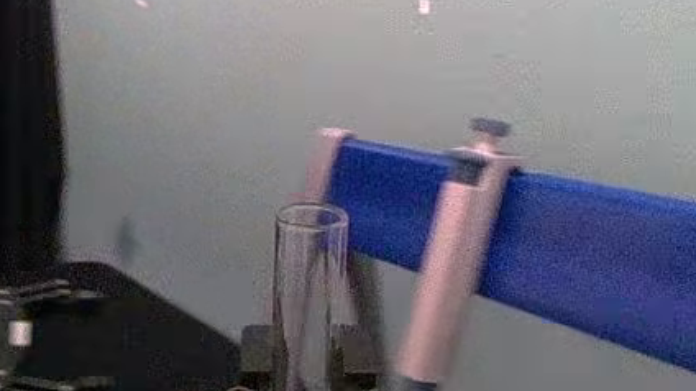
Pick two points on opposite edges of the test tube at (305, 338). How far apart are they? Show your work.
Physical span ≈ 1.3 cm
Edge pixels: (273, 337), (330, 340)
Apparent span = √((330 − 273)² + (340 − 337)²) = 57 px
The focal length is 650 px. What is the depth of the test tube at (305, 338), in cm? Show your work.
Depth = focal length × physical span / apparent span = 650 × 1.3 / 57 = 14.8 cm
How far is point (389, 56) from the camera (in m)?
0.521
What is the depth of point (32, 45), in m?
0.976
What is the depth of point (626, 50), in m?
0.385
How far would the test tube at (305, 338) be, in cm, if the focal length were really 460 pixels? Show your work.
Depth = focal length × physical span / apparent span = 460 × 1.3 / 57 = 10.5 cm
